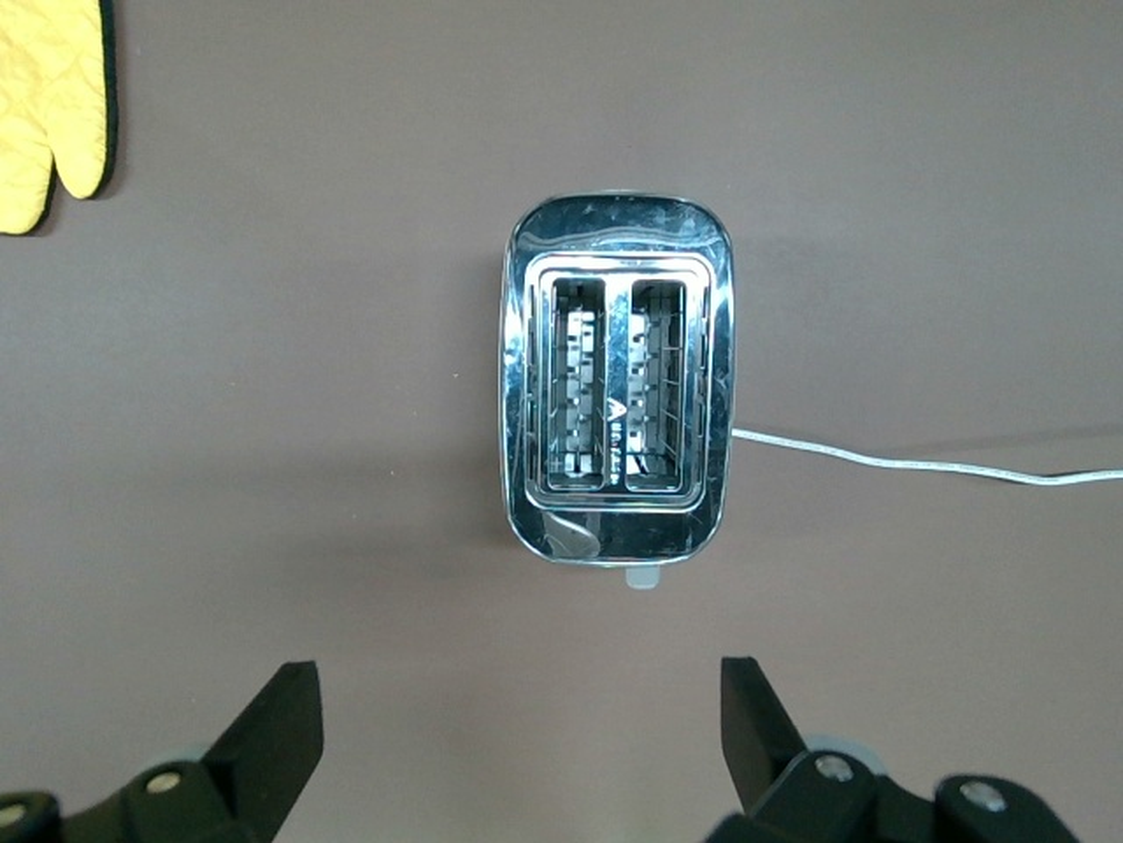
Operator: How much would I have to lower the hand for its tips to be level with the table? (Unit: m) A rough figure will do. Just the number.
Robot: 0.47
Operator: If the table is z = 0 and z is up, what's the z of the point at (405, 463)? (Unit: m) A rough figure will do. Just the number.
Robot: 0.00
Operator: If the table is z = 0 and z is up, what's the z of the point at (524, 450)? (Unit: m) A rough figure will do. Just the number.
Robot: 0.18
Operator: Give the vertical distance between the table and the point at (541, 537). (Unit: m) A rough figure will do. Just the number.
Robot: 0.18
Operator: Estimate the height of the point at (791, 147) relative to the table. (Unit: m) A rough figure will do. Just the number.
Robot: 0.00
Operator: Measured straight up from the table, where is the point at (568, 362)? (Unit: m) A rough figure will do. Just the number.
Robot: 0.14
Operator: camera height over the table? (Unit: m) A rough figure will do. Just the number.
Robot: 0.62
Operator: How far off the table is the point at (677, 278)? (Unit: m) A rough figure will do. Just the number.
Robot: 0.18
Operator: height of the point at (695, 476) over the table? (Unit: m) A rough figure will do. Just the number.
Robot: 0.18
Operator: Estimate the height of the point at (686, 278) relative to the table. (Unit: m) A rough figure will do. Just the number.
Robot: 0.18
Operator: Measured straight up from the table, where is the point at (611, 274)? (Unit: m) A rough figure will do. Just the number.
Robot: 0.18
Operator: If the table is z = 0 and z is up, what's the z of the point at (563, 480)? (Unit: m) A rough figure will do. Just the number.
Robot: 0.17
